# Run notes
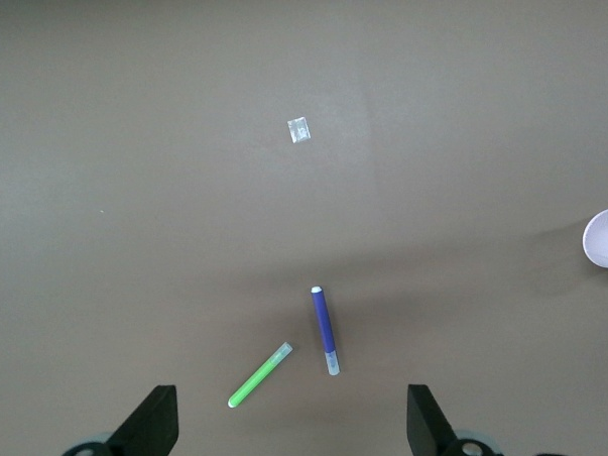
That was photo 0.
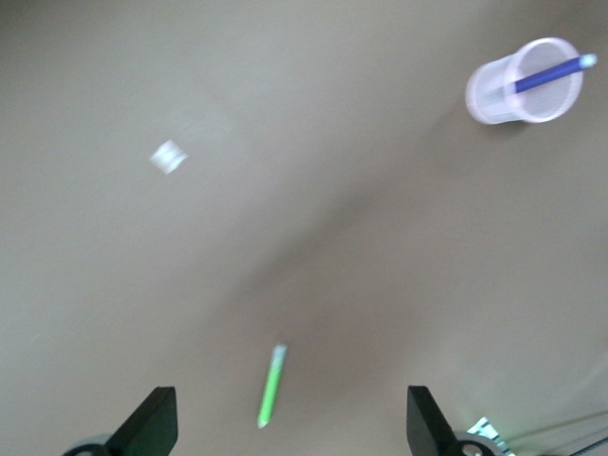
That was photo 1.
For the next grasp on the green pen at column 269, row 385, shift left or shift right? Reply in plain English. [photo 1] I'd say left.
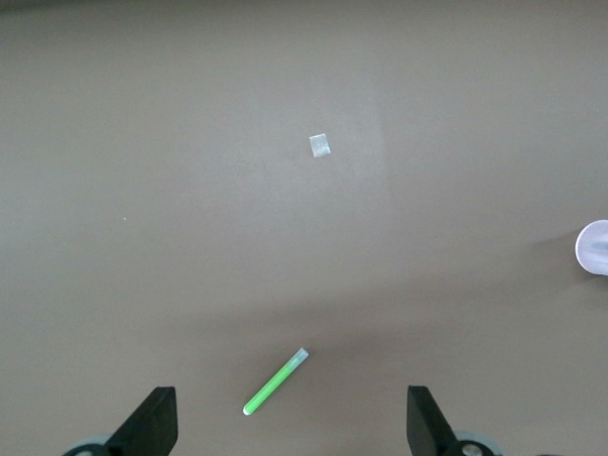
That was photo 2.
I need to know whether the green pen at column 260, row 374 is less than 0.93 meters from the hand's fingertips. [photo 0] Yes.
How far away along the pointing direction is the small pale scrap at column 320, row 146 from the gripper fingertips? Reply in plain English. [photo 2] Something like 0.416 meters.
